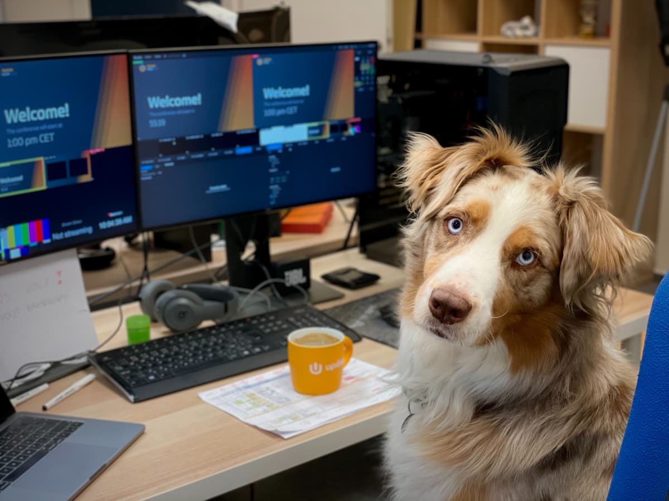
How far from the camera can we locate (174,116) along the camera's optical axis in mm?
1721

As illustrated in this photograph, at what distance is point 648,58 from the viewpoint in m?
3.79

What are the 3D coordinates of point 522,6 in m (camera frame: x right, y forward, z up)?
(1.08, 4.41, 1.40)

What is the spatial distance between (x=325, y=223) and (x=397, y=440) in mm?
1288

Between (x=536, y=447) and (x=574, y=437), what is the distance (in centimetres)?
6

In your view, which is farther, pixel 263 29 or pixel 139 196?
pixel 263 29

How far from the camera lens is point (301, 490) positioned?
221cm

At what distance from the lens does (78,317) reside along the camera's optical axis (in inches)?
63.9

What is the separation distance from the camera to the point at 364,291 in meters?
2.01

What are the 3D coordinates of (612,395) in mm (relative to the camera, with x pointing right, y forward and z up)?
(437, 1212, -228)

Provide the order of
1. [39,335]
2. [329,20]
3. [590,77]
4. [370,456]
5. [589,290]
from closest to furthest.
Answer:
1. [589,290]
2. [39,335]
3. [370,456]
4. [590,77]
5. [329,20]

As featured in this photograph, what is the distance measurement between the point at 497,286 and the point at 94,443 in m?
0.71

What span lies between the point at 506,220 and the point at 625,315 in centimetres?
82

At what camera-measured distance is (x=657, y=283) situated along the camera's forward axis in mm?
3980

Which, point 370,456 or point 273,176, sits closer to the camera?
point 273,176

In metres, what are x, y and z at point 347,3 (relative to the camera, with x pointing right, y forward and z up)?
(0.08, 4.65, 1.49)

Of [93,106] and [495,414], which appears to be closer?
[495,414]

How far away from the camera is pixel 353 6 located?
4.64 m

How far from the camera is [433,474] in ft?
3.95

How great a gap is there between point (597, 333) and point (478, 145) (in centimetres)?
36

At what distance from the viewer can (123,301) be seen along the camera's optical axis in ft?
6.35

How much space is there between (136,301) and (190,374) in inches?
19.1

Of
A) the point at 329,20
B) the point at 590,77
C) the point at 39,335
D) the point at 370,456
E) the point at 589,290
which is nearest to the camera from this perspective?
the point at 589,290
